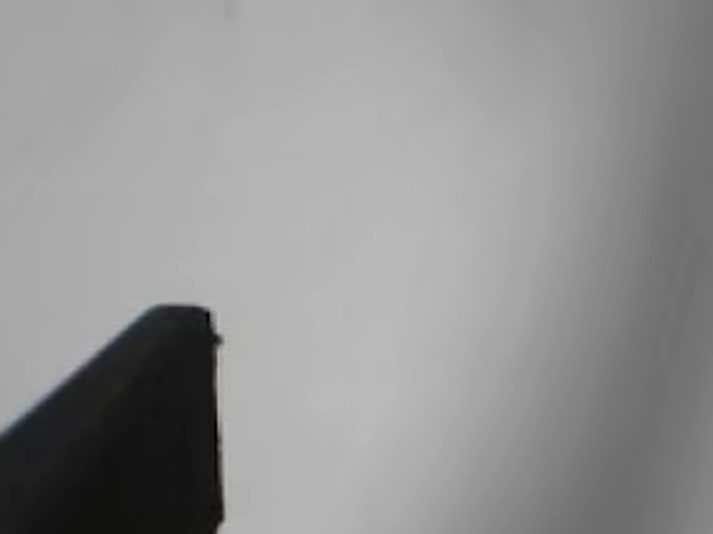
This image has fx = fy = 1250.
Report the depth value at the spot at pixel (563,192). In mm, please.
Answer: 322 mm
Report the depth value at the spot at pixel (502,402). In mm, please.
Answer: 340 mm
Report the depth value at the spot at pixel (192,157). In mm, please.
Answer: 336 mm
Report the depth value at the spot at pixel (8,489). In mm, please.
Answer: 91 mm
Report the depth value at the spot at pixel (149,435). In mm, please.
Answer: 105 mm
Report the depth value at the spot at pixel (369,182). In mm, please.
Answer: 330 mm
